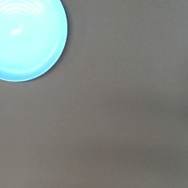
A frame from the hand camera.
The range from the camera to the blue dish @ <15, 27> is 58 centimeters.
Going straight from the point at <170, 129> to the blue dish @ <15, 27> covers 34 centimeters.
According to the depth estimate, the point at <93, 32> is 60 centimeters from the camera.
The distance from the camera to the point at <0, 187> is 63 centimeters.
